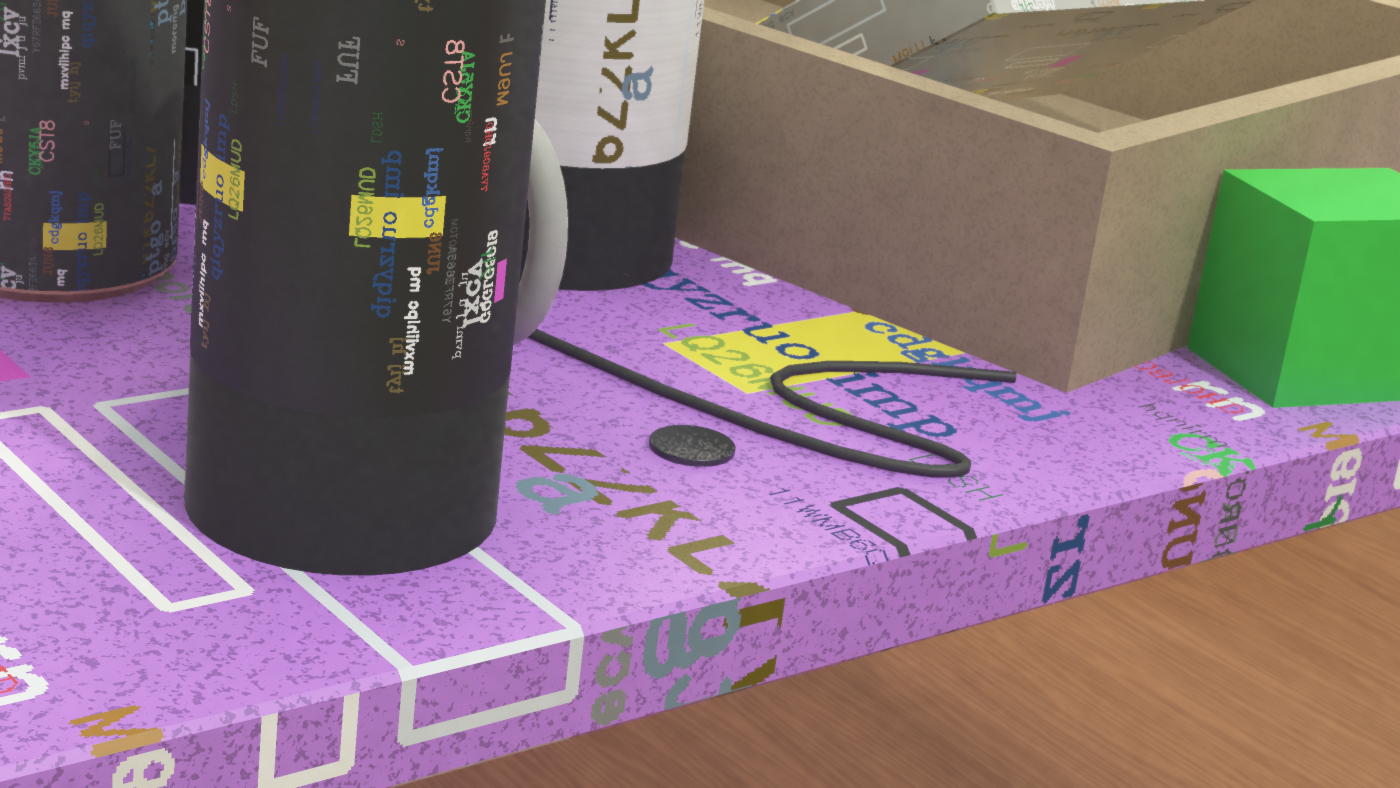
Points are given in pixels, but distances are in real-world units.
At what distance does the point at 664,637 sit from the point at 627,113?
0.221 meters

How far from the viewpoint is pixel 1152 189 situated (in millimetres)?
729

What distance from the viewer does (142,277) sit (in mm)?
713

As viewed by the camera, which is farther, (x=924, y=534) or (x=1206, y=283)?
(x=1206, y=283)

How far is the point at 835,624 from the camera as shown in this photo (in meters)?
0.611

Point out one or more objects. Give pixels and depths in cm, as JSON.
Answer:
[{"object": "coin", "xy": [692, 445], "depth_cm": 65.7}]

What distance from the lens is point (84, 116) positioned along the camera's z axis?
2.234 feet

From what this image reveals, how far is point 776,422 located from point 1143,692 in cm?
129.1

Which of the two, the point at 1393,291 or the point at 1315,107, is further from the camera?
the point at 1315,107

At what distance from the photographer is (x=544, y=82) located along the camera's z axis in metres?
0.737

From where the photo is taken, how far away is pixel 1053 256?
0.723 metres

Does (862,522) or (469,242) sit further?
(862,522)

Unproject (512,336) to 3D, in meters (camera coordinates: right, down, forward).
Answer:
(-0.044, -0.014, 0.582)

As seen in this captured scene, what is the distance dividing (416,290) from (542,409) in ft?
0.432

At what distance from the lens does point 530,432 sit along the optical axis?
2.156ft

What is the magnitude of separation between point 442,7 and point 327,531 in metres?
0.125

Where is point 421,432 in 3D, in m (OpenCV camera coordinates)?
(-0.064, 0.009, 0.561)

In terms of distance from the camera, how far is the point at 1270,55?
38.57 inches
